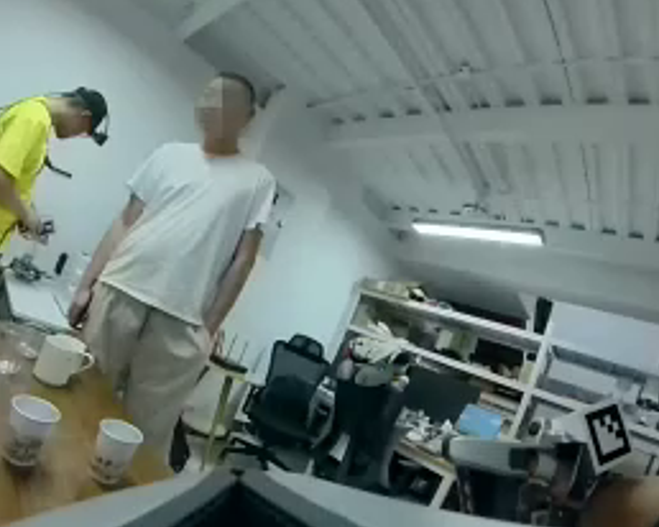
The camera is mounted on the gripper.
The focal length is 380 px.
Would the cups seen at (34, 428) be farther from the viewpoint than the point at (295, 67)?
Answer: no
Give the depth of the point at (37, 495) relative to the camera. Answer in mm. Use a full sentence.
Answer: Measured from the camera, the point at (37, 495) is 363 millimetres away.
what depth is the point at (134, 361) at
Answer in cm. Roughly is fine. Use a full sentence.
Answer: In this image, the depth of the point at (134, 361) is roughly 115 centimetres.
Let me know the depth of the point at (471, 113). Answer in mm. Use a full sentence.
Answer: The point at (471, 113) appears at a camera distance of 2563 millimetres.
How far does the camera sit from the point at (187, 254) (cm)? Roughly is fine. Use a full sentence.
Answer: From the lens, the point at (187, 254) is about 120 centimetres away.
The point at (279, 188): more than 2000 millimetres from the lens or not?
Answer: yes
